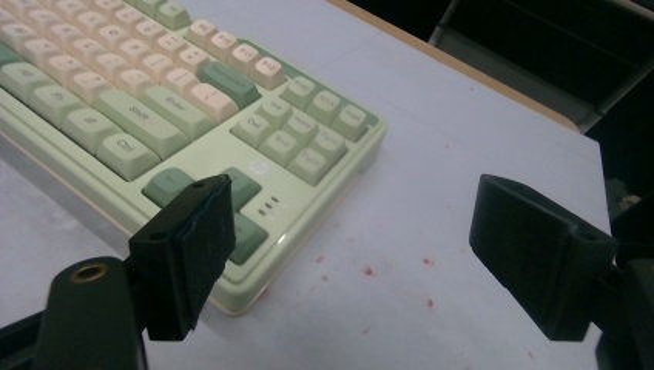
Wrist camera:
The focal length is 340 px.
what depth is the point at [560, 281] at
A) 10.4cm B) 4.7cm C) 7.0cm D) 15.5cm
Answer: C
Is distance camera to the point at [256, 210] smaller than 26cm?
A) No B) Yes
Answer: B
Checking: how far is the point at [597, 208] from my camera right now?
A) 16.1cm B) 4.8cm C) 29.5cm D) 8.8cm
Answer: C
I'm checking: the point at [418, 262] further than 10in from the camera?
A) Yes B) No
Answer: B
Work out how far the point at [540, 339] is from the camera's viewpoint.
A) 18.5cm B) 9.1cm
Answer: A
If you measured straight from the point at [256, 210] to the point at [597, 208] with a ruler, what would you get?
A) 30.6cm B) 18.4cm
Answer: A
